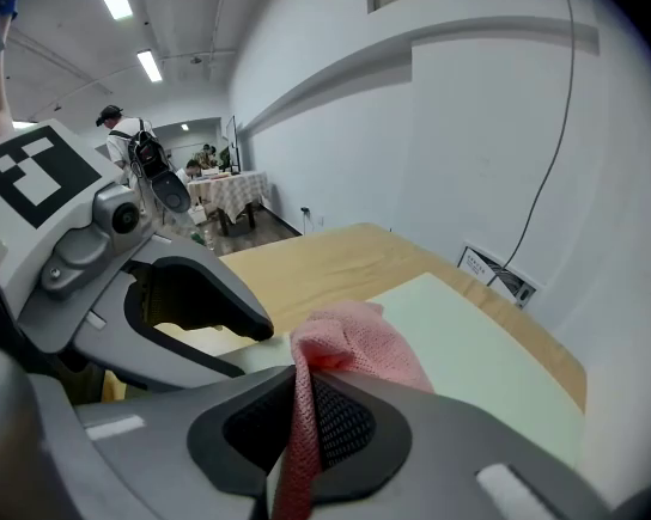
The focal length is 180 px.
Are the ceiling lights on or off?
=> The ceiling lights are on.
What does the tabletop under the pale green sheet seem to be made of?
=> It seems to be made of light-coloured wood or a wood-look laminate.
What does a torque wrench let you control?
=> A torque wrench lets you control how much turning force is applied to a fastener.
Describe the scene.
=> Grey gripper jaws hold a pink textured cloth over a wooden table with a pale green sheet on it. Another grey gripper with a black-and-white marker is on the left. In the background of the white-walled room, a person wearing a cap and a backpack stands near a table with a checkered tablecloth.
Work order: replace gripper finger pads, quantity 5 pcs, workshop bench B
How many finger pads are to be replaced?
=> The work order calls for 5 finger pads to be replaced.
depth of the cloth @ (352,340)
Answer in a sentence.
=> It's 0.112 metres away.
